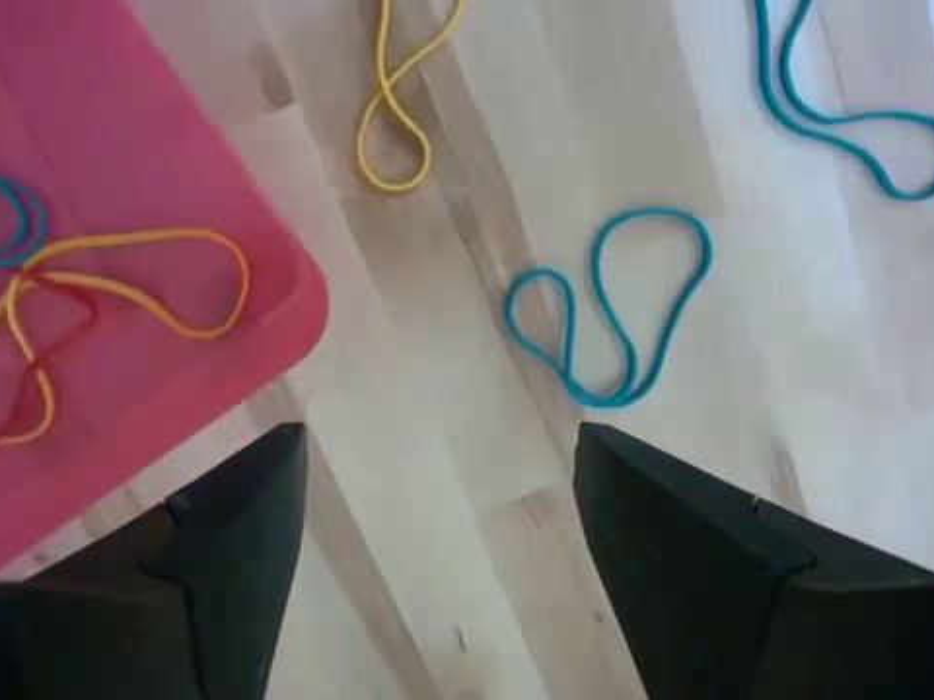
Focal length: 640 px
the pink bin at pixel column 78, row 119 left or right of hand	Left.
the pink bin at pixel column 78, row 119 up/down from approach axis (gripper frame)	5.3 cm up.
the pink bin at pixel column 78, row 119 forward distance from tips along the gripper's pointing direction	13.3 cm.
